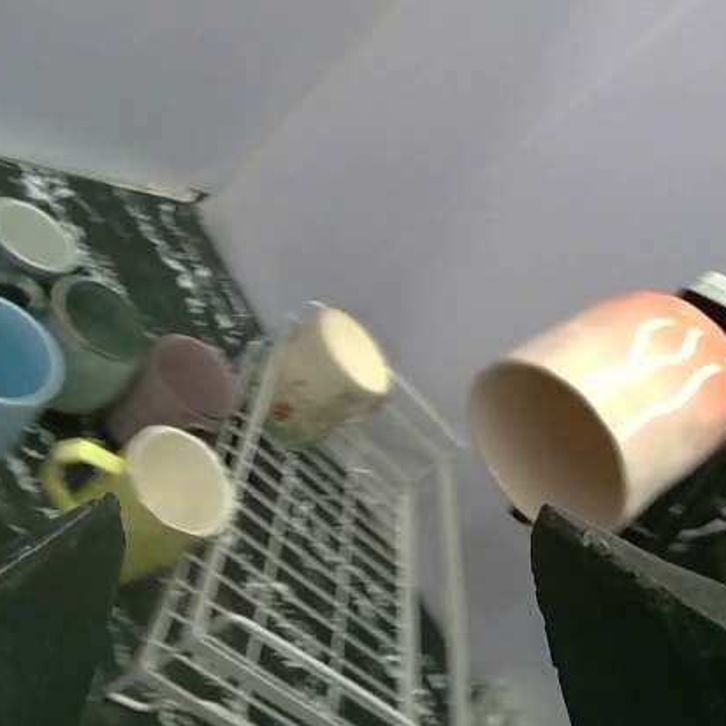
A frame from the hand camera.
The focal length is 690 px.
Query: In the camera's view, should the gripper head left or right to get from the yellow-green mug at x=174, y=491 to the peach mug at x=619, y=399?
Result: right
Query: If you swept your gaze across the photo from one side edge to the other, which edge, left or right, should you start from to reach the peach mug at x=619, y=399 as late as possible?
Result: left
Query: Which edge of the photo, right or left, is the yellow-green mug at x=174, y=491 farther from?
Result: right
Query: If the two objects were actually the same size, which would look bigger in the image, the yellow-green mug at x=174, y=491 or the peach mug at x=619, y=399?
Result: the peach mug
